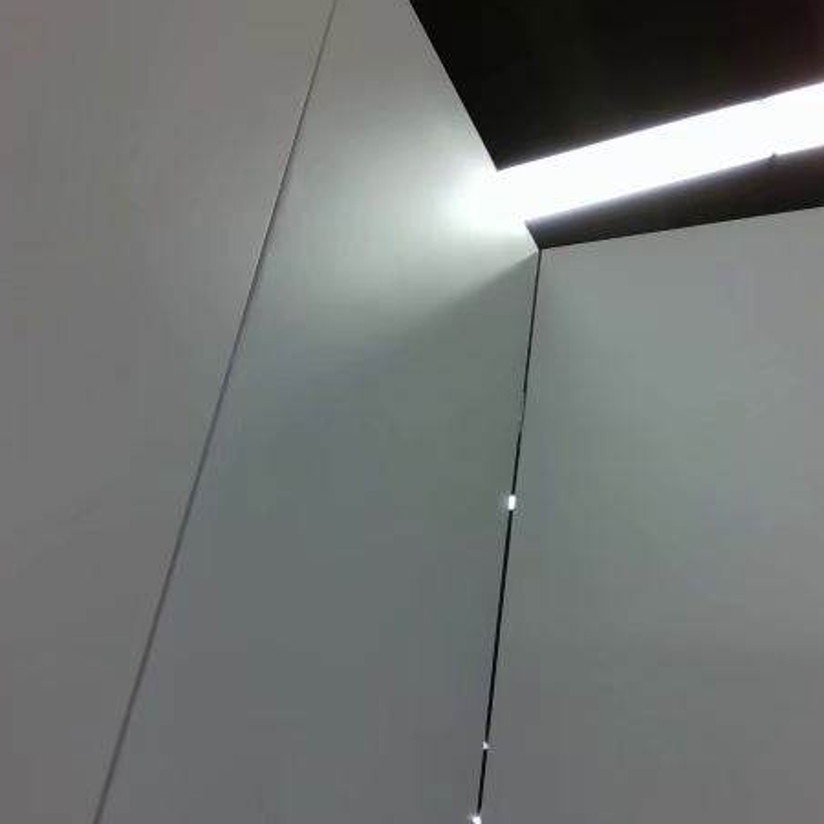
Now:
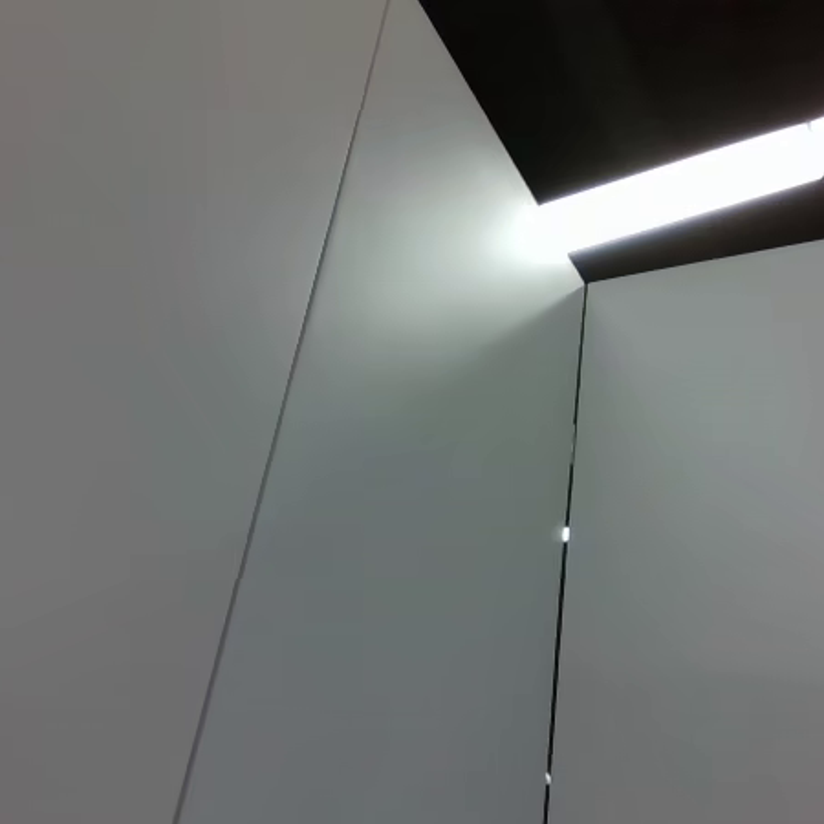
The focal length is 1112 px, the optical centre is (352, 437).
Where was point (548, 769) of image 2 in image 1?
[486, 735]
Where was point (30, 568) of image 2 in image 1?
out of view
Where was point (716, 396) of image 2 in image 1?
[664, 370]
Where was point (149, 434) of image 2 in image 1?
[90, 393]
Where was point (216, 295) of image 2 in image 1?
[164, 251]
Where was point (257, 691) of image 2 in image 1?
[196, 656]
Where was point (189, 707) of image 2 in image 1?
[126, 672]
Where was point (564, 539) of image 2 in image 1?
[510, 507]
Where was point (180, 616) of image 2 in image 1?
[119, 579]
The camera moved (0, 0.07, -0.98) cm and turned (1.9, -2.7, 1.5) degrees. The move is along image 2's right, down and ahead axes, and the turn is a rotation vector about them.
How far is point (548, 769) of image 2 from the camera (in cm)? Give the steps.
Match in image 1: (486, 735)
Lens distortion: small
With the camera's turn undone = (486, 735) rotated by (-1.9, 2.7, -1.5) degrees = (549, 773)
Disparity in y = 773 - 769 = 4 px, too small to triangulate
Depth: about 90.0 cm
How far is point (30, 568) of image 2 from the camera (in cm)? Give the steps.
Match in image 1: out of view, so can't triangulate
Depth: about 45.2 cm
